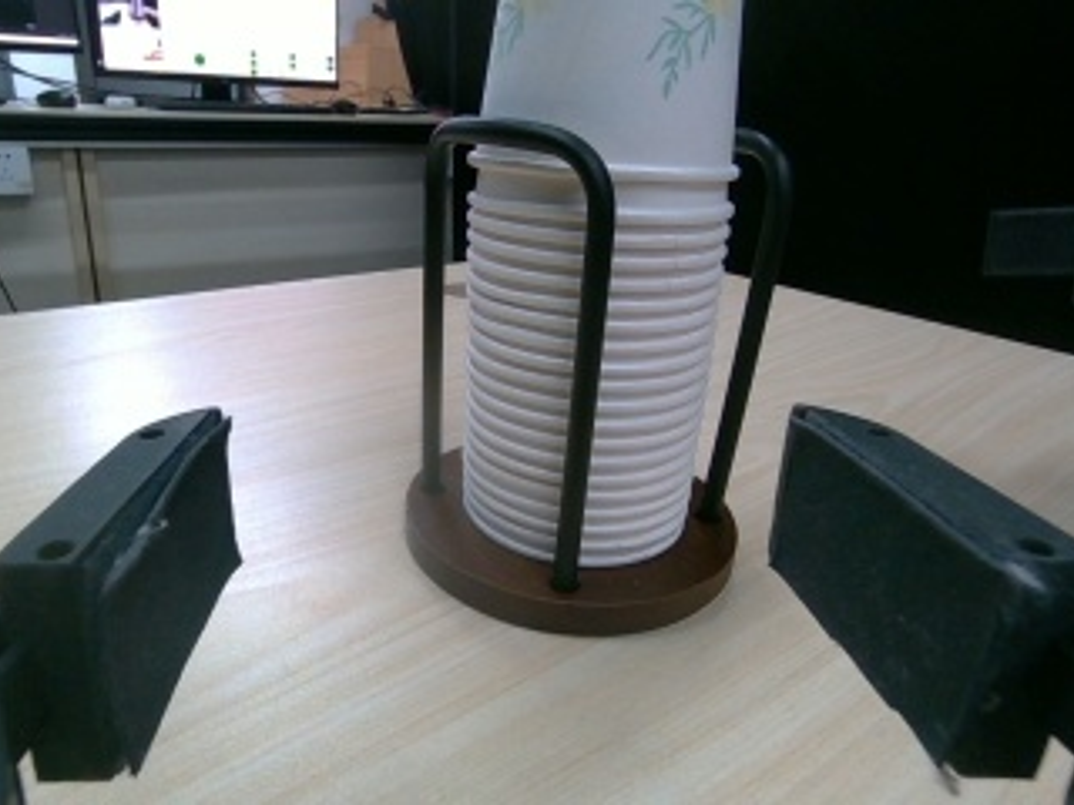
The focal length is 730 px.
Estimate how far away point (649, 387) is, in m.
0.19
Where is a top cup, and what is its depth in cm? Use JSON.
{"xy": [619, 72], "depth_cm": 16.5}
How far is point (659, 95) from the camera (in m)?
0.17
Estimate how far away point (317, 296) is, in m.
0.52
